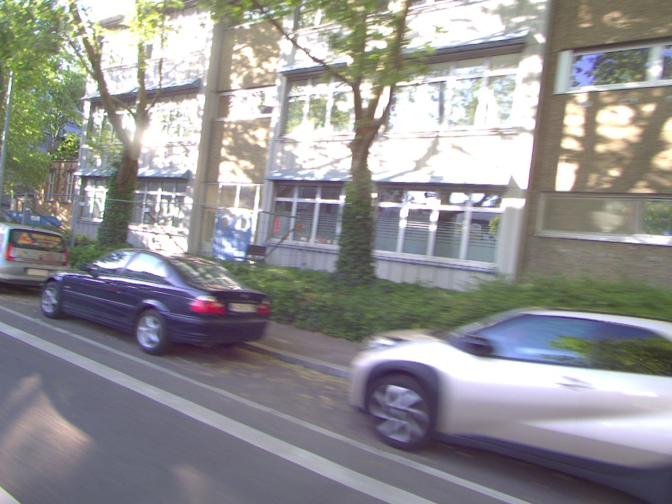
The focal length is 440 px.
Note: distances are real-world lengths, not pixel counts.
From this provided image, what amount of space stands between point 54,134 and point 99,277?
51985mm

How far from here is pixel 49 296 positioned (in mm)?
7463

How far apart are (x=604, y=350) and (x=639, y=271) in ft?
30.3

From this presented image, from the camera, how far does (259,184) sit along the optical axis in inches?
687

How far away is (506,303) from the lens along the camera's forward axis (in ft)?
24.3

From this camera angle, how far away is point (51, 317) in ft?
24.2

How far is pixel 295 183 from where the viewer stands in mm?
15922

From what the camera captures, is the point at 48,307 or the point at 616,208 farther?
the point at 616,208

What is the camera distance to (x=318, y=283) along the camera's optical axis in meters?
10.5

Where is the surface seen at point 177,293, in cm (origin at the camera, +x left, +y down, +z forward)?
(217, 55, 596)

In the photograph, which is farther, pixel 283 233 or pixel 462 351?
pixel 283 233

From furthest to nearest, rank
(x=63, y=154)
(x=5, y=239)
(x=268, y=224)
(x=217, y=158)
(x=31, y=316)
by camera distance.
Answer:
(x=63, y=154), (x=217, y=158), (x=268, y=224), (x=5, y=239), (x=31, y=316)

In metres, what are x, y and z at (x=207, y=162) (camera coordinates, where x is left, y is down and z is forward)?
(5.52, -3.71, 18.85)

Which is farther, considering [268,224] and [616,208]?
[268,224]

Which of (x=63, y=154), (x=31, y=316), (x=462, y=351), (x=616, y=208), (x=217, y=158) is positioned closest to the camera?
(x=462, y=351)

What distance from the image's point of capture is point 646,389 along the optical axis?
322 centimetres

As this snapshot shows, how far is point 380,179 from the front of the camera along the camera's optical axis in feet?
44.6

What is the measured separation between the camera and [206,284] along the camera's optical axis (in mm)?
6116

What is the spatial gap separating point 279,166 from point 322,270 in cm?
461

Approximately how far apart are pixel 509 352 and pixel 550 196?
9.63m

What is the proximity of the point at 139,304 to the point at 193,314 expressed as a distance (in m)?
0.99

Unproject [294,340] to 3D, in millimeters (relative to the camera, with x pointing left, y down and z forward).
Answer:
(759, 1573, 8024)

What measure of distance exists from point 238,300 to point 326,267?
862 cm
